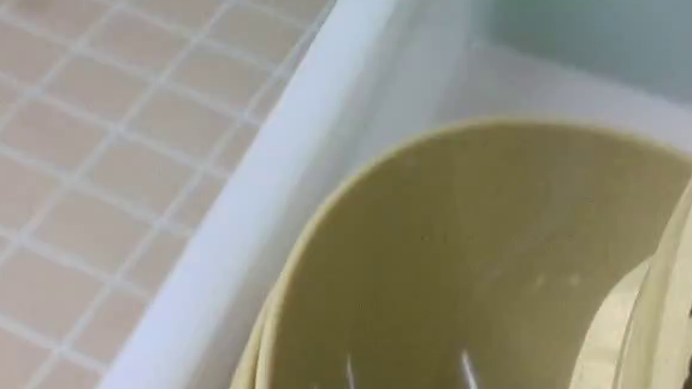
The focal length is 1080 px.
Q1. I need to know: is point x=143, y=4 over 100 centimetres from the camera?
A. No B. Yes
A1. A

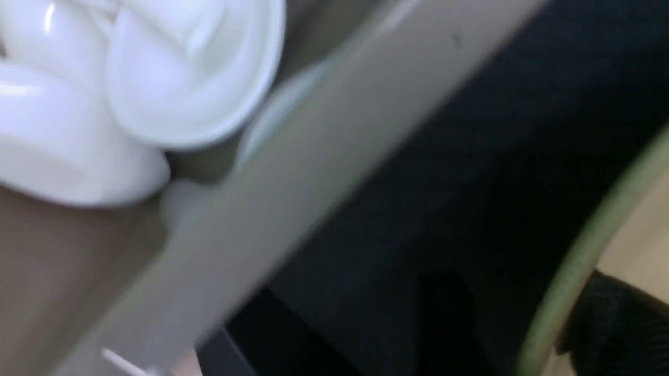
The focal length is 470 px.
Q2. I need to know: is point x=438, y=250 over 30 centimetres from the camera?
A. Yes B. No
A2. B

